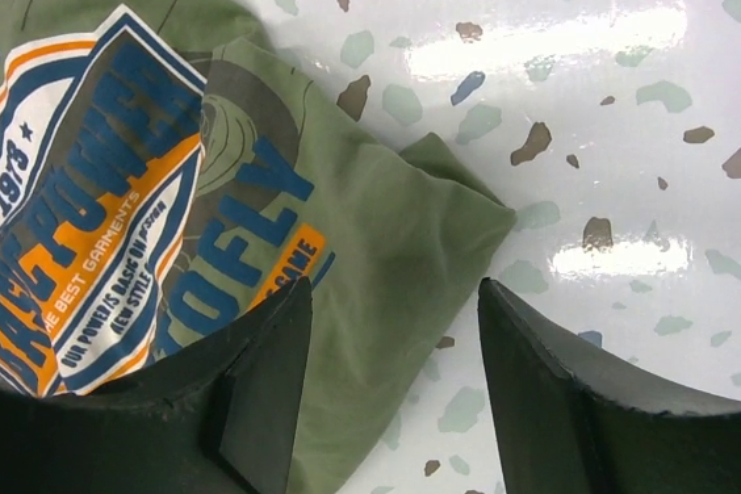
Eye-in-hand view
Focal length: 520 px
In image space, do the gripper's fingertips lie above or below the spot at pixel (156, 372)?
Above.

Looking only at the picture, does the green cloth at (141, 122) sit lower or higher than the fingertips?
Higher.

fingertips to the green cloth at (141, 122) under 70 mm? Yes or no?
No.

